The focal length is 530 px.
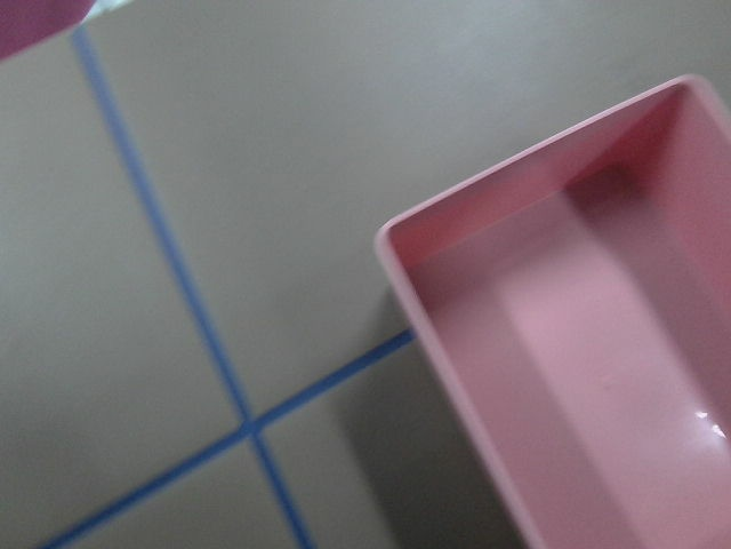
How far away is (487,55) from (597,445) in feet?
1.087

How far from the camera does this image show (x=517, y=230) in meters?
0.425

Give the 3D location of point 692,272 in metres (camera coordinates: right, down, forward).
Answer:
(0.253, -0.004, 0.410)

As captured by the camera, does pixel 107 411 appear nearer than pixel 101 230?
Yes

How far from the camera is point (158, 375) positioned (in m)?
0.417

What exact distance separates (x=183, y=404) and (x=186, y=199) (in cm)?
16.7

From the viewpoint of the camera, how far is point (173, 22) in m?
0.483

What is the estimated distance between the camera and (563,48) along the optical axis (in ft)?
1.517

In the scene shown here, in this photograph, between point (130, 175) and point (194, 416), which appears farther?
point (130, 175)

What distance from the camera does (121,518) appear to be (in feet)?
1.296

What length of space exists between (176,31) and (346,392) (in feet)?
1.170

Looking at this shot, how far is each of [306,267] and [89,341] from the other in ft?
0.600

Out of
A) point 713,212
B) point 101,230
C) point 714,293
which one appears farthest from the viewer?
point 101,230

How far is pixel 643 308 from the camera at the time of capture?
0.406 meters

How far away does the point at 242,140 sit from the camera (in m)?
0.457

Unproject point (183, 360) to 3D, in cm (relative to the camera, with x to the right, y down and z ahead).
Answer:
(-14.4, 6.5, 41.8)

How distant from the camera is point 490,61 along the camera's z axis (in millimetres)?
463

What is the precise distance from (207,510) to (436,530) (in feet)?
0.557

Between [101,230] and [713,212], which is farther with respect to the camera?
[101,230]

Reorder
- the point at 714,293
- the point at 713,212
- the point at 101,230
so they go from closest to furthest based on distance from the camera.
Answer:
the point at 713,212 → the point at 714,293 → the point at 101,230

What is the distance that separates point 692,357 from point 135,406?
1.397 feet

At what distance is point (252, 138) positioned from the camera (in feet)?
1.497

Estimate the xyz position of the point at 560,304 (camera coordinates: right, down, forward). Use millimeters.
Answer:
(150, 21, 409)
